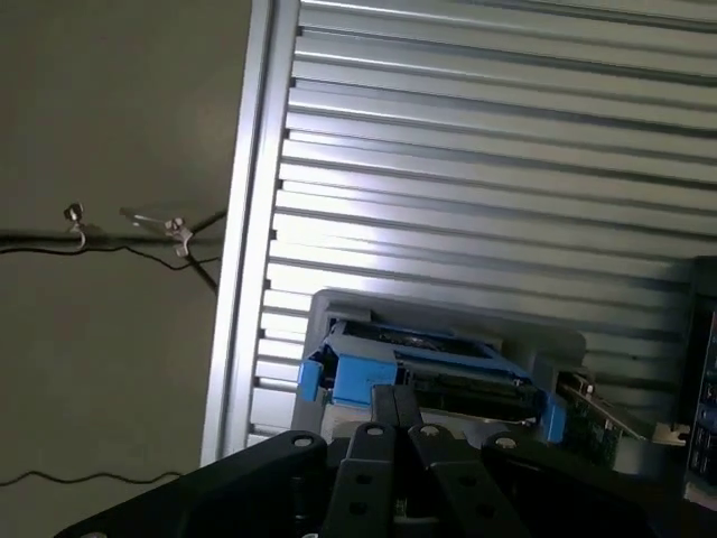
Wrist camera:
Find the distance between the spot at pixel x=154, y=241 and the camera. (Unit: mm)
about 1194 millimeters

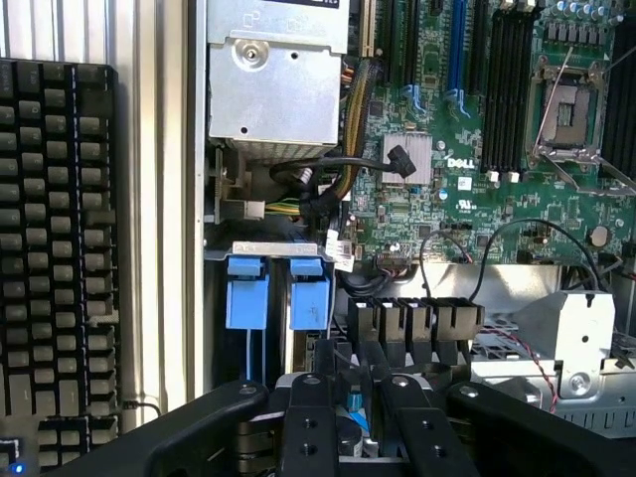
Find the distance between the black keyboard at x=55, y=249 and the camera. (Unit: mm)
about 306 millimeters

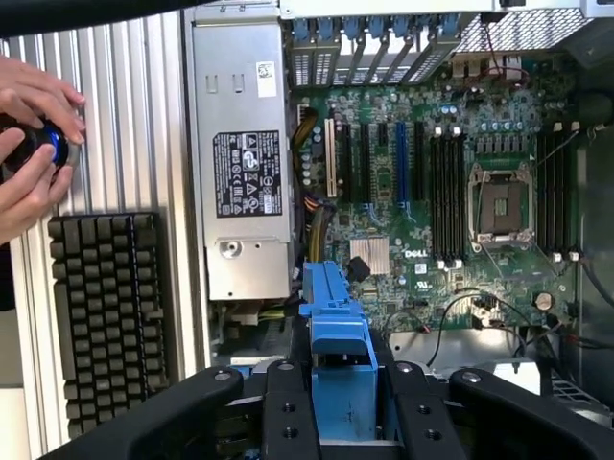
Find the distance between the motherboard at x=432, y=172 and the camera. (Unit: mm)
about 435 millimeters

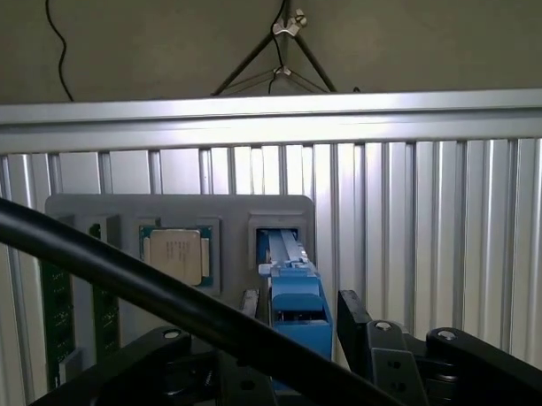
Find the distance between the spot at pixel x=120, y=65 and the camera. (Unit: mm)
about 1071 millimeters

